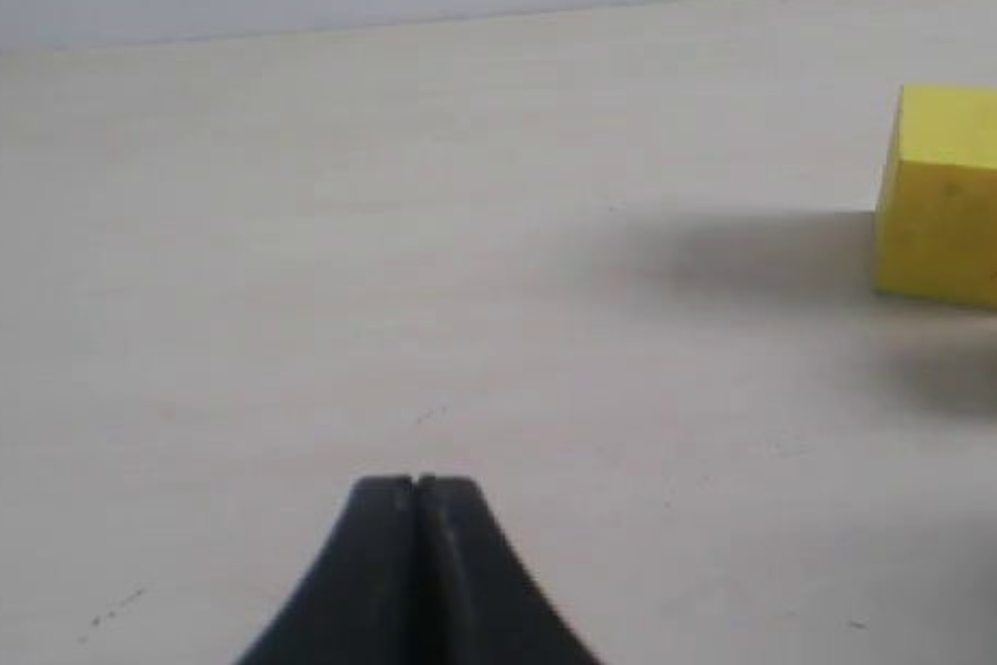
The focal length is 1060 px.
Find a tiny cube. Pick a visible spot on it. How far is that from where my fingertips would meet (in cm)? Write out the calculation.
Where the fingertips would meet: pixel (428, 556), depth ≈ 12.0 cm
Tiny cube: pixel (989, 167), depth ≈ 36.8 cm
Forward = object depth - fingertip depth = 36.8 - 12.0 = 24.8 cm
Right of the fingertips ≈ 19.5 cm
Down from the fingertips ≈ -6.8 cm
Distance = √(forward² + right² + down²) = √(24.8² + 19.5² + (-6.8)²) = 32.3 cm
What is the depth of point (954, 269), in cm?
39.4
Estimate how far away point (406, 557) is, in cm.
9.7
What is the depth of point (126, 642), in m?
0.31
